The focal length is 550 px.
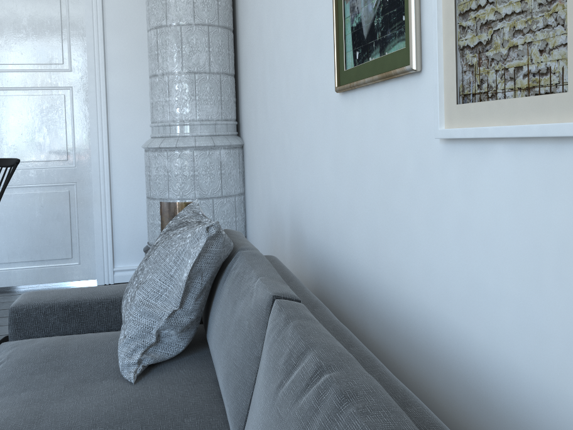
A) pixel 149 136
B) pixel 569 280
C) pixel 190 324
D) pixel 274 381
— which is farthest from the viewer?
pixel 149 136

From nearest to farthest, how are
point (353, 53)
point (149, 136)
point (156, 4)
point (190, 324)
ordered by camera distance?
point (353, 53) → point (190, 324) → point (156, 4) → point (149, 136)

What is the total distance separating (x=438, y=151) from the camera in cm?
119

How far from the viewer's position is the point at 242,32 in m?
3.59

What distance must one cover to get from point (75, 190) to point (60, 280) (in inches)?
26.9

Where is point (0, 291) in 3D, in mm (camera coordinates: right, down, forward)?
(-2102, 557, 4096)

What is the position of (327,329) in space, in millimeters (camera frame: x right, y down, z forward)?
(100, 277, 1400)

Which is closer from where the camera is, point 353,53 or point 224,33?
point 353,53

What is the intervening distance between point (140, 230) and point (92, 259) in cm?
43

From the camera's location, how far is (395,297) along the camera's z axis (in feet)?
4.85

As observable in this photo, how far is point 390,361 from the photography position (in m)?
1.55

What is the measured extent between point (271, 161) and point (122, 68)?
1.78 meters

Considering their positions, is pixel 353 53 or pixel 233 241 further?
pixel 233 241

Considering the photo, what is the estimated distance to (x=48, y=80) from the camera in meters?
3.98

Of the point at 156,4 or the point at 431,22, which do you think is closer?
the point at 431,22

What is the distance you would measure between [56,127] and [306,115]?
8.50 ft

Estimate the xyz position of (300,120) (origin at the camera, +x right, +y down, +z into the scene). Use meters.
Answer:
(0.06, -0.39, 2.29)

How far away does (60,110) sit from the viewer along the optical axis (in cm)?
403

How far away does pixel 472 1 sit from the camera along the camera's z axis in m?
1.01

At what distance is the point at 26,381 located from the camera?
5.53ft

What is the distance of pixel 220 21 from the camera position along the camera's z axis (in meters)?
3.59

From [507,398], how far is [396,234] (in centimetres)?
50

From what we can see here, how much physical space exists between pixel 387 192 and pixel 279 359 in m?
0.59
